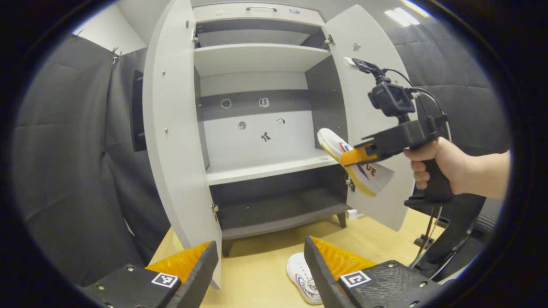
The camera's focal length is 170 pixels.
In this photo, of the spot at pixel (x=375, y=85) and the spot at pixel (x=213, y=78), the one closer to the camera is the spot at pixel (x=375, y=85).
The distance from the camera to the spot at pixel (x=133, y=215) is 61.0 cm.
Checking the spot at pixel (x=172, y=249) against the spot at pixel (x=137, y=173), the one with less depth is the spot at pixel (x=172, y=249).
As for the spot at pixel (x=245, y=54) and the spot at pixel (x=258, y=213), the farther away is the spot at pixel (x=258, y=213).
A string stretched from the spot at pixel (x=137, y=173) to the spot at pixel (x=133, y=215) would measure 28.4 cm.
